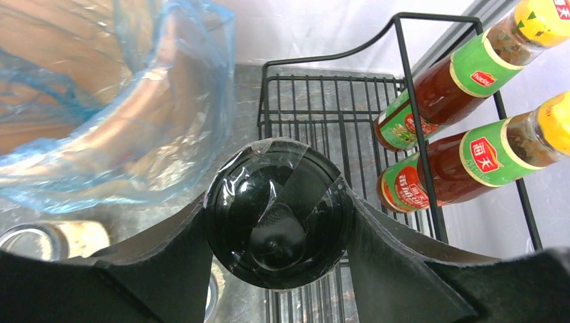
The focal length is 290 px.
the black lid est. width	5.9 cm
